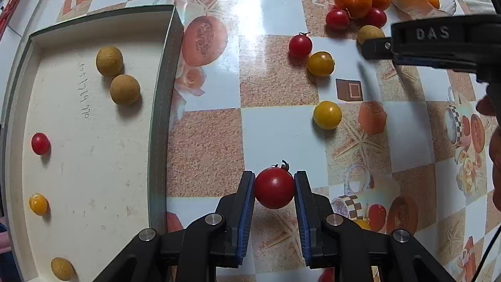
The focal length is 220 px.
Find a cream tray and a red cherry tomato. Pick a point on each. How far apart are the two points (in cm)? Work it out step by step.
Cream tray: at (91, 162), depth ≈ 13.2 cm
Red cherry tomato: at (274, 187), depth ≈ 10.4 cm
Gap across the image ≈ 15.1 cm
Depth gap = 13.2 - 10.4 = 2.8 cm
Distance = √(gap across the image² + depth gap²) = √(15.1² + 2.8²) = 15.4 cm
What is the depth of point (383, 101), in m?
0.184
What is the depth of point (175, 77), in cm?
16.4
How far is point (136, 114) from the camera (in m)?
0.149
